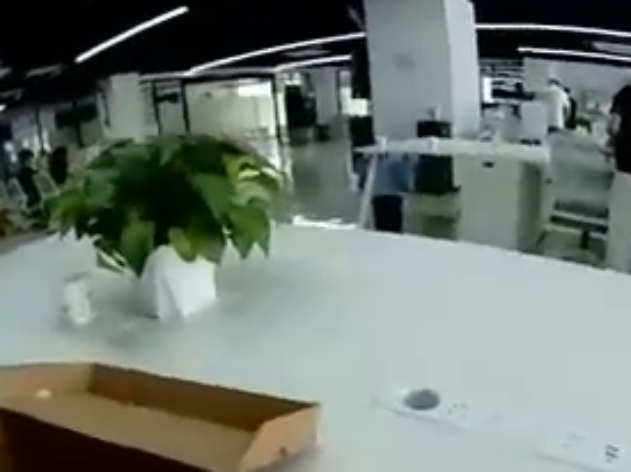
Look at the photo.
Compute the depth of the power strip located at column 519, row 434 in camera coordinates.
42 cm
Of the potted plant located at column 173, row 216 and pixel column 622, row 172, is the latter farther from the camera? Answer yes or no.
Yes
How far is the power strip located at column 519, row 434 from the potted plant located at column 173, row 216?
53 cm
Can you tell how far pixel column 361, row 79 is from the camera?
598 cm
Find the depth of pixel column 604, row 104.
546 cm
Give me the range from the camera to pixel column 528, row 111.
506 cm
